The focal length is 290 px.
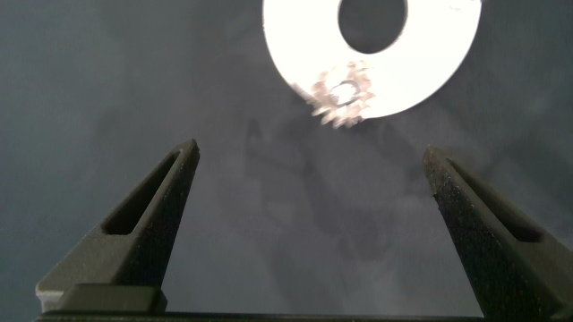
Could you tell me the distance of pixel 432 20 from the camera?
0.643ft

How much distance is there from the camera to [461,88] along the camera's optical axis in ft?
0.693

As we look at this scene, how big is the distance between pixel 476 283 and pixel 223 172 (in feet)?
0.628

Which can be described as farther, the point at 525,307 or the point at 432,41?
the point at 432,41

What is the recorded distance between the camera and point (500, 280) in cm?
7.8

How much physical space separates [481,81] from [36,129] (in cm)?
35.4

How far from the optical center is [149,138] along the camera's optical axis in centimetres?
23.7

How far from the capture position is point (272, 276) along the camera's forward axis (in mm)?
268

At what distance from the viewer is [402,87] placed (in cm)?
21.0

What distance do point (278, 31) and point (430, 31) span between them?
104 mm

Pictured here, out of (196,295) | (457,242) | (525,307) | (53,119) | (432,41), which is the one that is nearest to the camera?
(525,307)

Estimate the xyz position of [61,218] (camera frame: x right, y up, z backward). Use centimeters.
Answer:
(-20.7, -5.4, -26.5)

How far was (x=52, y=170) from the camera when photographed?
251 mm

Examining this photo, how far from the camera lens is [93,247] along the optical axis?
0.072 m

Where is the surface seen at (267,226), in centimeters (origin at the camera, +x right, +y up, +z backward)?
(-1.7, -5.8, -25.4)

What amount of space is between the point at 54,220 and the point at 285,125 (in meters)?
0.232

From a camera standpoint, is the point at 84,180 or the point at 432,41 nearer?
the point at 432,41

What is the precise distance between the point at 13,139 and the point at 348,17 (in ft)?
0.955

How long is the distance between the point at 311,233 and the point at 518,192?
0.557ft

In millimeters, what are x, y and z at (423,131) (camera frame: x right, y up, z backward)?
(105, 22, -222)

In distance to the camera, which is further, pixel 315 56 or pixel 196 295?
pixel 196 295

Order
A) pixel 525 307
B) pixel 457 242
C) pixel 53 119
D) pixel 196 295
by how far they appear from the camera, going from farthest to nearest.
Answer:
pixel 196 295
pixel 53 119
pixel 457 242
pixel 525 307

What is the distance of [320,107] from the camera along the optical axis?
0.622 feet
